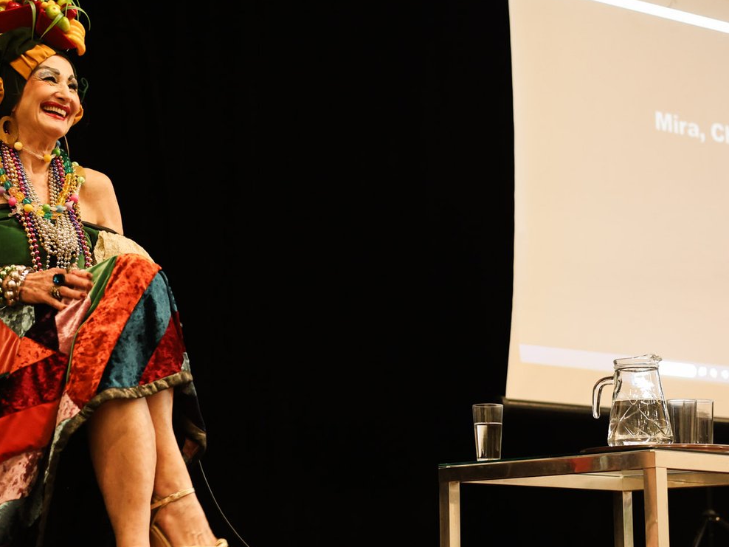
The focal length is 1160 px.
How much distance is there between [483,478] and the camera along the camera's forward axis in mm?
2080

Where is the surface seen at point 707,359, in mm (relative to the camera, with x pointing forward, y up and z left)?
(3313, -239, -955)

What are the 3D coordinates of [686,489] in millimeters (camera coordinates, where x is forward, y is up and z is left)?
(4165, -761, -1130)

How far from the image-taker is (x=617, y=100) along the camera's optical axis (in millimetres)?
3404

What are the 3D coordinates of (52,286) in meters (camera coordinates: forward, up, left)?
(1.84, -0.02, 0.50)

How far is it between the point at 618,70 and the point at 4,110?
1.88 meters

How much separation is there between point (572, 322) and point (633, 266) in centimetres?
26

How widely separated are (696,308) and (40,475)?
7.01 ft

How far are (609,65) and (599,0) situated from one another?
20 cm

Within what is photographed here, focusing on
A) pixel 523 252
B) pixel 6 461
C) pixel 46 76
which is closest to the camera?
pixel 6 461

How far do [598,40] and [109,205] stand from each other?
169 cm

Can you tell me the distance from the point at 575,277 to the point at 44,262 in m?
1.65

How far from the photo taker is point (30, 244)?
6.81 ft

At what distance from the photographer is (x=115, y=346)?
68.8 inches

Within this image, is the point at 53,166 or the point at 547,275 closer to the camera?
the point at 53,166

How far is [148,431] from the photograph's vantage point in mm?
1749

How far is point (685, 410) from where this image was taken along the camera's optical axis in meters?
2.10

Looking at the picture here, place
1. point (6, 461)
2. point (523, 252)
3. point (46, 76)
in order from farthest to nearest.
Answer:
point (523, 252) > point (46, 76) > point (6, 461)

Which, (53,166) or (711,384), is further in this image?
(711,384)

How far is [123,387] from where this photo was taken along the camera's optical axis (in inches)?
68.1

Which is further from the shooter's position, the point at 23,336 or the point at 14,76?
the point at 14,76

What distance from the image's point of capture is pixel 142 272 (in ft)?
5.93

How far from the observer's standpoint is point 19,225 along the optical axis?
2102 mm
